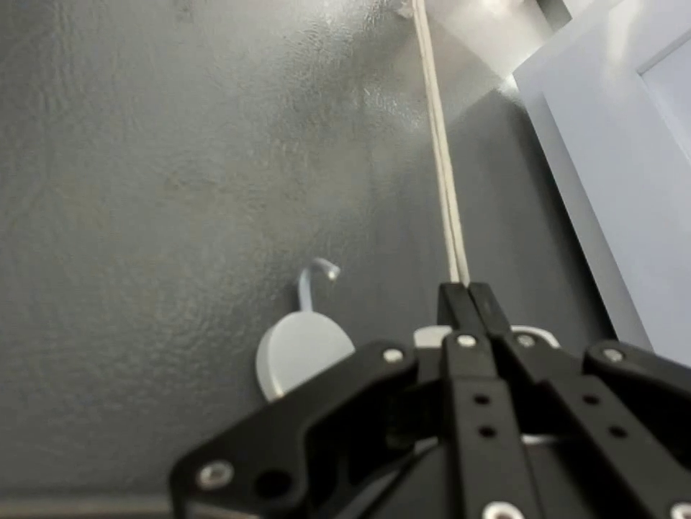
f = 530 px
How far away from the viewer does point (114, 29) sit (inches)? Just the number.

7.1

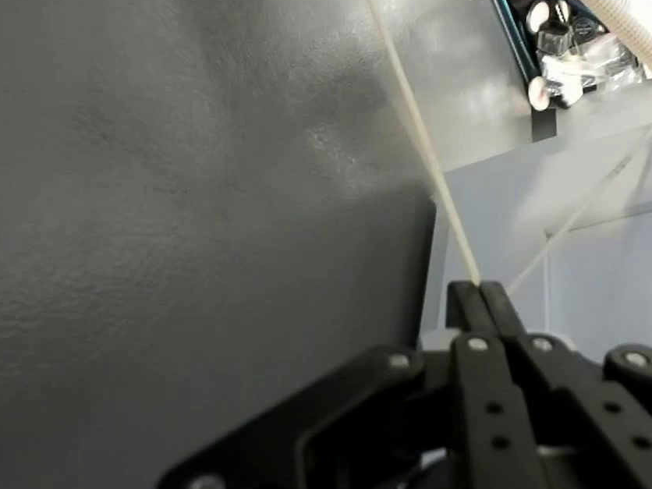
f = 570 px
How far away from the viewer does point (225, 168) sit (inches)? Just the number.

9.3

